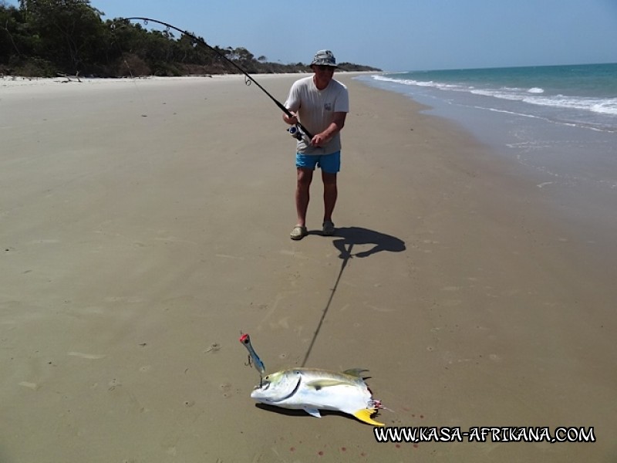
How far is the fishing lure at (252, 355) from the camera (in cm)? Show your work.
Endpoints: (241, 334), (263, 378)
Real size ≈ 23.7 cm
Apparent size = √((263 - 241)² + (378 - 334)²) = 49 px
Focal length ≈ 420 px
Depth = focal length × real size / apparent size = 420 × 23.7 / 49 = 203.1 cm
